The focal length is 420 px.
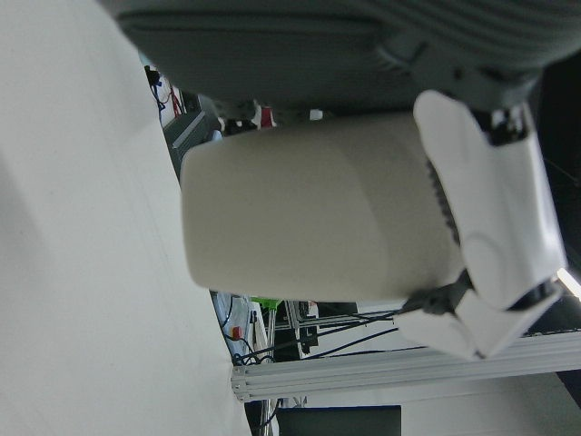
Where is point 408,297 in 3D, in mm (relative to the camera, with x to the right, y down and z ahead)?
(33, 23, 118)

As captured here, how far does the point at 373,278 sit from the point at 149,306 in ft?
1.397

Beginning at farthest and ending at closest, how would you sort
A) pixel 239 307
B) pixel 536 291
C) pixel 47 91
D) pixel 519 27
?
pixel 239 307 → pixel 47 91 → pixel 536 291 → pixel 519 27

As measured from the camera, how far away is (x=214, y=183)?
128 mm

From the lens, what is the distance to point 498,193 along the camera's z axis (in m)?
0.080

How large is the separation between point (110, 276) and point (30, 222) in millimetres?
115

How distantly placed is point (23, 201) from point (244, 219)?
0.257m

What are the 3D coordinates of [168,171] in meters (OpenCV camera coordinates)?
(-0.177, -0.064, 0.602)

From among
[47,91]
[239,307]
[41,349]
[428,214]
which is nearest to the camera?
[428,214]

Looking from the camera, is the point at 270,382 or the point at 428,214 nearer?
the point at 428,214

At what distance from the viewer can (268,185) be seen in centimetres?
12.2

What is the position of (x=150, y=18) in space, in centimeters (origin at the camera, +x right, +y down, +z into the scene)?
(-2.8, -3.8, 8.2)

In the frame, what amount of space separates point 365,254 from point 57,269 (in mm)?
303

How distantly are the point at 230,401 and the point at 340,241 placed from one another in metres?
0.730

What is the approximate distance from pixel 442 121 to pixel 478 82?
1.1 cm

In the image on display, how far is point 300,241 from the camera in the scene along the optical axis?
117 millimetres

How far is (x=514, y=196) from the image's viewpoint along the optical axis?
0.080 m

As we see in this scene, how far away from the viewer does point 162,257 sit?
54.4 centimetres

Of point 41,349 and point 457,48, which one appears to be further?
point 41,349

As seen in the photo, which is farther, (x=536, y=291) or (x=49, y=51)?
(x=49, y=51)

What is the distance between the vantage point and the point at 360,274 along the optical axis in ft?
0.378

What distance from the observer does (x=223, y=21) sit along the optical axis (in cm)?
8.0

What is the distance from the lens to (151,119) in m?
0.565
